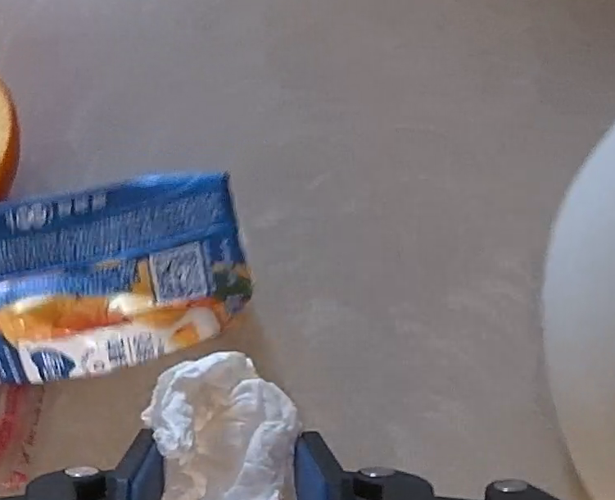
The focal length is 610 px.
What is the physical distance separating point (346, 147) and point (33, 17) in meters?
0.165

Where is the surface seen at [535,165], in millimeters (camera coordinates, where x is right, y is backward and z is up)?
(101, -254, 38)

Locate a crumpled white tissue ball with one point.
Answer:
(227, 438)

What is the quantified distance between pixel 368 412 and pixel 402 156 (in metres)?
0.105

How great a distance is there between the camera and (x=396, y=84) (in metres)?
0.263

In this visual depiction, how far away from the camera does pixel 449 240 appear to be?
236 millimetres

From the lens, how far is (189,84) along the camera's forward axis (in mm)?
254

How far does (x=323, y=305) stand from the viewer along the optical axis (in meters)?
0.222

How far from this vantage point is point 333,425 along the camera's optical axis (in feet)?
0.672

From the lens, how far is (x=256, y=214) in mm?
233

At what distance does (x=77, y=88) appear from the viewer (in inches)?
9.80

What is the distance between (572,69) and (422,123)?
0.316 feet

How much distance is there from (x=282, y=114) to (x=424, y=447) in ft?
0.471

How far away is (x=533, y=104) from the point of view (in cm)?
26.8

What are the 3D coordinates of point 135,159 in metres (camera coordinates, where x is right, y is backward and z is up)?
(-0.068, -0.238, 0.037)

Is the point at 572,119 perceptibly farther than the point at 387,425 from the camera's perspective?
Yes
